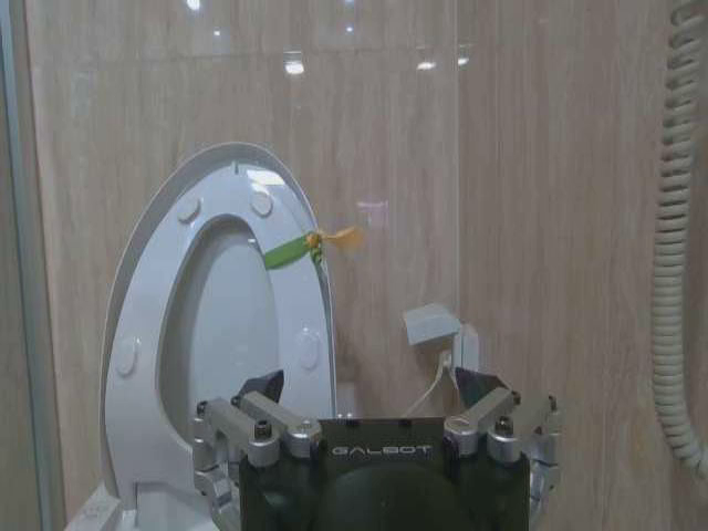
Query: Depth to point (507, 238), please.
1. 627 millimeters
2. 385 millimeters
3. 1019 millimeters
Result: 1
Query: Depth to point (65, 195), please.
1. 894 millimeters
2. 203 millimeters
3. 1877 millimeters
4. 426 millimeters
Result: 1
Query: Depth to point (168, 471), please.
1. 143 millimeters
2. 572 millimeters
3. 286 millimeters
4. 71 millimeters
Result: 2
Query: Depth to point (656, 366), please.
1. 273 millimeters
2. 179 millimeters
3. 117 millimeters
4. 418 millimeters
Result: 1
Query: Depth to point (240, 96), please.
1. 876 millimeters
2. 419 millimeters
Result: 1
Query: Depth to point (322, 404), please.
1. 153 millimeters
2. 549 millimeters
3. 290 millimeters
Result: 2
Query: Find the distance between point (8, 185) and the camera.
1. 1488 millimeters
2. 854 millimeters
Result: 2
